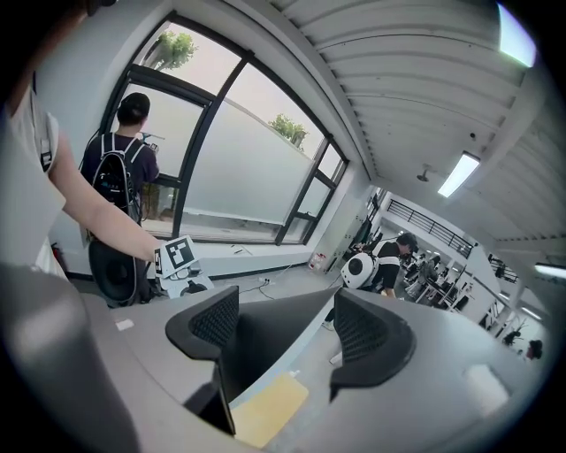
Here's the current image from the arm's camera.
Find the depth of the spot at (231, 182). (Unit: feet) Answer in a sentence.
The spot at (231, 182) lies at roughly 4.9ft from the camera.
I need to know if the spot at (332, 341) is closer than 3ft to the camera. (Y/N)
N
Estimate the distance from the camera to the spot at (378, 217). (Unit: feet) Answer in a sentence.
The z-distance from the camera to the spot at (378, 217) is 23.4ft.
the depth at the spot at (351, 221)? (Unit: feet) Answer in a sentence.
Measured from the camera, the spot at (351, 221) is 8.3ft away.
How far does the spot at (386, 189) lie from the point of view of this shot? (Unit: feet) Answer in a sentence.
The z-distance from the camera to the spot at (386, 189) is 10.1ft.
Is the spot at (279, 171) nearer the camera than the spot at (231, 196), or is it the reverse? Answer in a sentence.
Of the two, the spot at (279, 171) and the spot at (231, 196), the one nearest the camera is the spot at (231, 196).
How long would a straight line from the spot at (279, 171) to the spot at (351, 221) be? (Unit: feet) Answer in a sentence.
The segment joining the spot at (279, 171) and the spot at (351, 221) has a length of 5.7ft.
